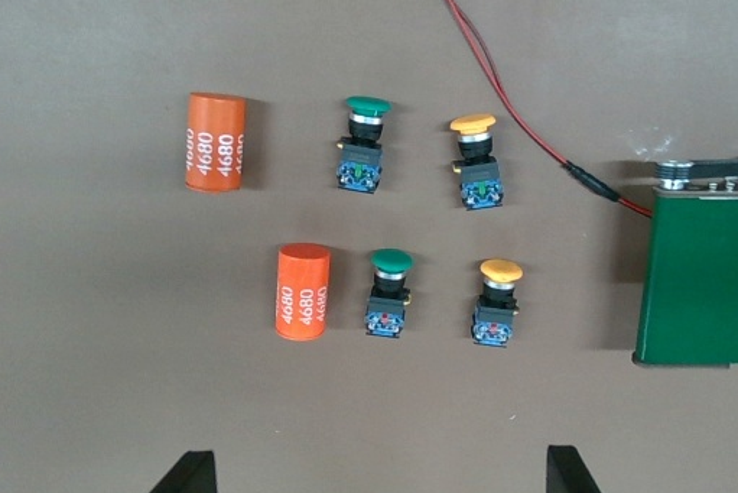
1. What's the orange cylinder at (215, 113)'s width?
1.8 inches.
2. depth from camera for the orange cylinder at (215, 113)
17.9 inches.
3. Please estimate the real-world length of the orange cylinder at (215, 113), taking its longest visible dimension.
3.1 inches.
